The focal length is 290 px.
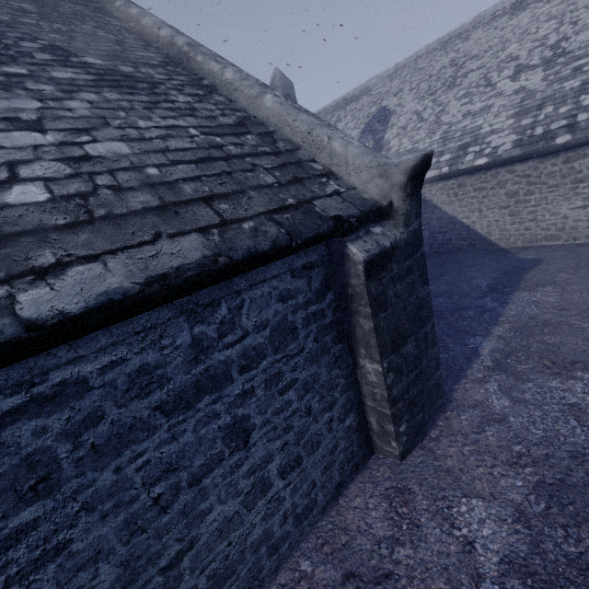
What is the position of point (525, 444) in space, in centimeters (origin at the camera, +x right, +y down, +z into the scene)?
(256, 167, 328)

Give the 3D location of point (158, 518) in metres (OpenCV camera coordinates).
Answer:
(-0.93, 1.53, 2.01)

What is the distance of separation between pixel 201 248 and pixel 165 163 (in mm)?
1163

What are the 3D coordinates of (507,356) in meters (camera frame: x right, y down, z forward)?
(3.44, 1.00, 4.76)

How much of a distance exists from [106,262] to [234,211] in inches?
41.4

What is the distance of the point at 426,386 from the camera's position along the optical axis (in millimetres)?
3803

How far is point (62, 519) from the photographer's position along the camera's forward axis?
1.66 meters

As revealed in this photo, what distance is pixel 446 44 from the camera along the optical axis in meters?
14.1

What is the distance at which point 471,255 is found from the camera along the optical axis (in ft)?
33.9

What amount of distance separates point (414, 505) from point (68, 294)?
11.5ft

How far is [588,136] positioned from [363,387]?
32.1ft

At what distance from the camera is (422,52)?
15117mm

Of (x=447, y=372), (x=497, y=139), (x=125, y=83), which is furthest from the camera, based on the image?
(x=497, y=139)

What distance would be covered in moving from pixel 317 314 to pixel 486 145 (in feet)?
35.1

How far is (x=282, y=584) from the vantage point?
8.59ft

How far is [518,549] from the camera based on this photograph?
2434 millimetres

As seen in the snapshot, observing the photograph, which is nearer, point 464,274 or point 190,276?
point 190,276

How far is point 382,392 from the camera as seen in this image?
10.5 ft

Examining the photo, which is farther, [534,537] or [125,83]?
[125,83]

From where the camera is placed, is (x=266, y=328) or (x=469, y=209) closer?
(x=266, y=328)

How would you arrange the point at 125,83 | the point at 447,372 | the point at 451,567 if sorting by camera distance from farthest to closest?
the point at 447,372 > the point at 125,83 > the point at 451,567

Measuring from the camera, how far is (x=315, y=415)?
2951mm

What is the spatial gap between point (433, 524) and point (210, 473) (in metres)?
2.17
